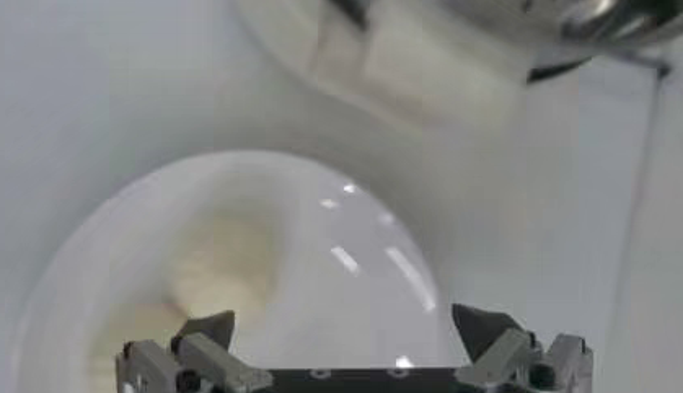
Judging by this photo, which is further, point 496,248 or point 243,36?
point 496,248

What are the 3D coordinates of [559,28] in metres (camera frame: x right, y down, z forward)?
(0.135, -0.104, 0.335)

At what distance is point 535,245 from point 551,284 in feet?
0.133

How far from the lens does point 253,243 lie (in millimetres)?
400

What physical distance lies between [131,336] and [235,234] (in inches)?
3.97

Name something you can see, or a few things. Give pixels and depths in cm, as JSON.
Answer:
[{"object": "plate", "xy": [334, 253], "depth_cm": 42.1}, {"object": "baozi", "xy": [217, 260], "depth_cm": 38.9}]

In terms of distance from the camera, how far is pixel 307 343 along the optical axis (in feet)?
1.364

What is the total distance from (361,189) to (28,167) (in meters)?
0.234

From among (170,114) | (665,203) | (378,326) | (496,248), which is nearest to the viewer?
(170,114)

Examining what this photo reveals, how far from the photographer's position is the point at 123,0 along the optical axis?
0.375 m

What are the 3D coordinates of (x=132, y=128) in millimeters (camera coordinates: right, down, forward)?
(-149, -49, 376)

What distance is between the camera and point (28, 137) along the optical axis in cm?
35.2

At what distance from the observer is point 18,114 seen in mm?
350

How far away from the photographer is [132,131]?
14.79 inches

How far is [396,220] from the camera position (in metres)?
0.422

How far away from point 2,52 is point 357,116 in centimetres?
25.7

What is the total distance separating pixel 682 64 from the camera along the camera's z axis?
563 millimetres

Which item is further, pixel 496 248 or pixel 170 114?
pixel 496 248
